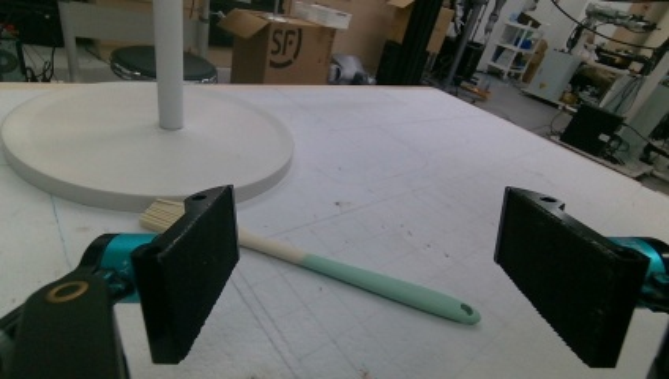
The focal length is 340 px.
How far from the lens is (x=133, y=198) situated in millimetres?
205

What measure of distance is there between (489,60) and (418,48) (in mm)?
3106

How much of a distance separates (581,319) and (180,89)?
285 mm

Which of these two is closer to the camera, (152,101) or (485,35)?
(152,101)

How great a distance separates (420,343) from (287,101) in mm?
337

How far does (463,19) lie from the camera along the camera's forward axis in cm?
319.3

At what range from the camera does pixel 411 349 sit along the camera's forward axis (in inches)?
6.83

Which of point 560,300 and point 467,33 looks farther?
point 467,33

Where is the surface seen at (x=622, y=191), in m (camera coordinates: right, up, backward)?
(0.386, -0.003, -0.456)

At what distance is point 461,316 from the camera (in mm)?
194

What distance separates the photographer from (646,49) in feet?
11.140

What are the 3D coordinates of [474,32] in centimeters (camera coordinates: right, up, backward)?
(144.3, 162.6, -353.0)

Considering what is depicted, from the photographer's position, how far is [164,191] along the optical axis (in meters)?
0.213

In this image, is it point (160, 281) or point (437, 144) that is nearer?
point (160, 281)

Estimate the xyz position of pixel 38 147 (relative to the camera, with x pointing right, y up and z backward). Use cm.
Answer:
(-19.3, 2.7, -22.1)

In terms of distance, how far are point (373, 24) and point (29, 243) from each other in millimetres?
3253

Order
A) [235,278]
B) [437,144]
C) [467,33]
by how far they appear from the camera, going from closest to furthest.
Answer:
[235,278] → [437,144] → [467,33]

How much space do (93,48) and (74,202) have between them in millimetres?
2468

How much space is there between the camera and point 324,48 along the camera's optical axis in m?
2.005

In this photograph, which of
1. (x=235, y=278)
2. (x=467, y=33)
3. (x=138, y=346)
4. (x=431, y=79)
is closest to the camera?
(x=138, y=346)

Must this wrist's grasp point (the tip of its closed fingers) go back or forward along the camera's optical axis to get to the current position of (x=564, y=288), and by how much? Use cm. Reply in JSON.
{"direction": "back", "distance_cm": 3.7}

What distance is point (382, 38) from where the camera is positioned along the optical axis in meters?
3.170

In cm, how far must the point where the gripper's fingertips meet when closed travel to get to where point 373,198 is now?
17.7

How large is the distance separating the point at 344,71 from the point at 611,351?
8.373 ft

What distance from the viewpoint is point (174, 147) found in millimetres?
260

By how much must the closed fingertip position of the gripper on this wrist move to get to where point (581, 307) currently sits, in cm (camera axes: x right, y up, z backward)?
(4.2, -1.7, 4.2)

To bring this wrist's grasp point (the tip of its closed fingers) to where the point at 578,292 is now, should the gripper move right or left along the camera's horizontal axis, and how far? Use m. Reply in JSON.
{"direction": "right", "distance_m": 0.042}
